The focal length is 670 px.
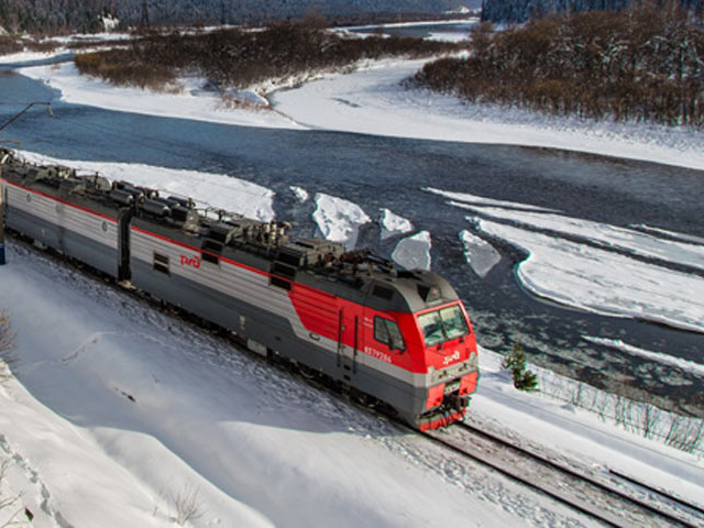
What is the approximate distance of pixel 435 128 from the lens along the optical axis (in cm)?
6591

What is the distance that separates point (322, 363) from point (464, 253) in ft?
55.5

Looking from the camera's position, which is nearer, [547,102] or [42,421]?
[42,421]

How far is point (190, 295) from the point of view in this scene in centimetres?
1982

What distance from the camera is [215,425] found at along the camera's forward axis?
15209 millimetres

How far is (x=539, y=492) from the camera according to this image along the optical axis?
1373 cm

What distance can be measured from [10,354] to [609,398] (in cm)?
1672

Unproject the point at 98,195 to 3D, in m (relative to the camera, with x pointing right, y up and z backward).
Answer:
(-8.85, 2.40, -23.32)

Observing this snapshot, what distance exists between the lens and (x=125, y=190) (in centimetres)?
2308

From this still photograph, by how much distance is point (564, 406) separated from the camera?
1770 cm

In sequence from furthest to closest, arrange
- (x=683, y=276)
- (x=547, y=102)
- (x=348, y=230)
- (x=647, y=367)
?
(x=547, y=102) → (x=348, y=230) → (x=683, y=276) → (x=647, y=367)

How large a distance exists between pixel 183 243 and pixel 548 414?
11.3m

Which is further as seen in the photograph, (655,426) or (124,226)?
(124,226)

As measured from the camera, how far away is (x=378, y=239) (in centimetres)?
3342

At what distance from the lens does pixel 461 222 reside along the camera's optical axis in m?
36.5

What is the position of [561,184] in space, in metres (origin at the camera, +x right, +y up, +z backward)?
(14.54, 5.53, -45.99)

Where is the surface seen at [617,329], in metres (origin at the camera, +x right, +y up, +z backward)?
(9.86, -2.43, -24.57)

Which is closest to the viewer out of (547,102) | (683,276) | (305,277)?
(305,277)

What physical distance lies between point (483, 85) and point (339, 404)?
6608 centimetres

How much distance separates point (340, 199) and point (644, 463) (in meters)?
27.3

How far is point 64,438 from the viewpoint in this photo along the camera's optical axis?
13.5 meters

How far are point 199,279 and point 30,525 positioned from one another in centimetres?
1045

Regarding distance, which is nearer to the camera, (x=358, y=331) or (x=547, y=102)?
(x=358, y=331)
